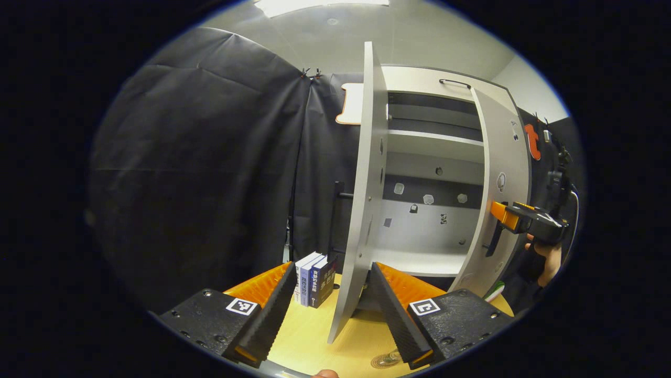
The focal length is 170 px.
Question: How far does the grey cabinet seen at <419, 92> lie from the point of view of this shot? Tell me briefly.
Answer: The depth of the grey cabinet seen at <419, 92> is 37.6 centimeters.

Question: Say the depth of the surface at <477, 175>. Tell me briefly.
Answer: The distance from the camera to the surface at <477, 175> is 53.1 centimeters.

